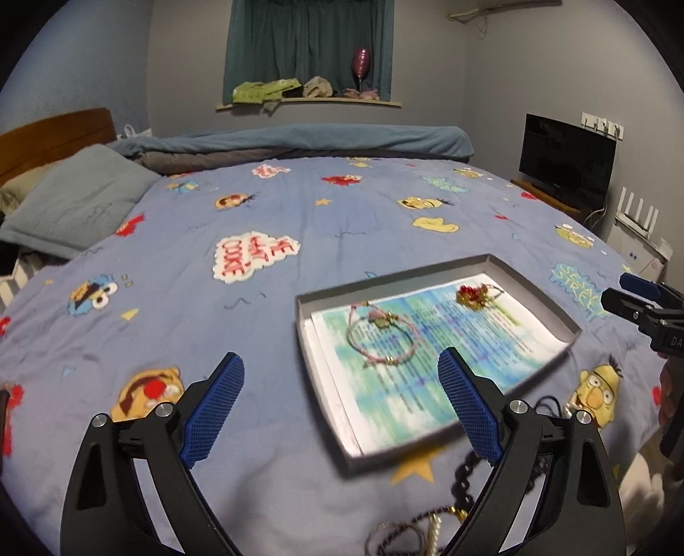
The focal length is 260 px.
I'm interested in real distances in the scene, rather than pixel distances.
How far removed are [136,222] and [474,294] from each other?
0.763 metres

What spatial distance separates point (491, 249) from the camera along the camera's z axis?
1.448 feet

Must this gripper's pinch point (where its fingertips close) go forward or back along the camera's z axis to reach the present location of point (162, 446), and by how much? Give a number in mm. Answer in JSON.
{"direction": "back", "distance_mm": 82}

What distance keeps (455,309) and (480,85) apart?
254.0 cm

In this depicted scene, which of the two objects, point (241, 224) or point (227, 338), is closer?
point (227, 338)

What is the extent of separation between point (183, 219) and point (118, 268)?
0.727 ft

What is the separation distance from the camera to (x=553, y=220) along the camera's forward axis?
601mm

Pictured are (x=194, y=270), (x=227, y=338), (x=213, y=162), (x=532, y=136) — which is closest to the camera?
(x=227, y=338)

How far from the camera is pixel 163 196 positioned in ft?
2.205

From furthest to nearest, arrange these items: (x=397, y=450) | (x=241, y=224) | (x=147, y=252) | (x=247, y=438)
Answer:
1. (x=241, y=224)
2. (x=147, y=252)
3. (x=247, y=438)
4. (x=397, y=450)

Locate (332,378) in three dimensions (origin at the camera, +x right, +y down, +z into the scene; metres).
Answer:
(-0.009, 0.090, 0.237)

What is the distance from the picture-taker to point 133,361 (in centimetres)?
23.0

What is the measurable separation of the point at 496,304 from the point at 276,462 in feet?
1.038

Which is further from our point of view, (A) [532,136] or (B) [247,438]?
(A) [532,136]

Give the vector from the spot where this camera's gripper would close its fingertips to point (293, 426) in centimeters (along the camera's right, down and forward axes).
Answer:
(-4.1, 8.6, 6.5)

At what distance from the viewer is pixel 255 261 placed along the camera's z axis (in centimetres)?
40.0

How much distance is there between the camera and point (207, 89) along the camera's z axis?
1540 mm

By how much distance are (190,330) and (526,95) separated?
7.759 ft

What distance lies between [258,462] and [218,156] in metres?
1.147

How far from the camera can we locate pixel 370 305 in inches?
12.57

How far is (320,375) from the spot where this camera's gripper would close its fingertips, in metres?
0.124

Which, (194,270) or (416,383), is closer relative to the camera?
(416,383)

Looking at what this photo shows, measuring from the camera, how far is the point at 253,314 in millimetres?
308

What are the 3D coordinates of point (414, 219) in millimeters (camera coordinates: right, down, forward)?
(156, -136, 539)

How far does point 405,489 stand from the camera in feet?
0.500

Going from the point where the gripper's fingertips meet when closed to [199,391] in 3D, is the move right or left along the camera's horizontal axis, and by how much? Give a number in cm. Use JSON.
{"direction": "left", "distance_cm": 4.9}

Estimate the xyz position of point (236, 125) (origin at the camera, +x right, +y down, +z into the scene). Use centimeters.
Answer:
(-89.4, -132.8, 181.9)
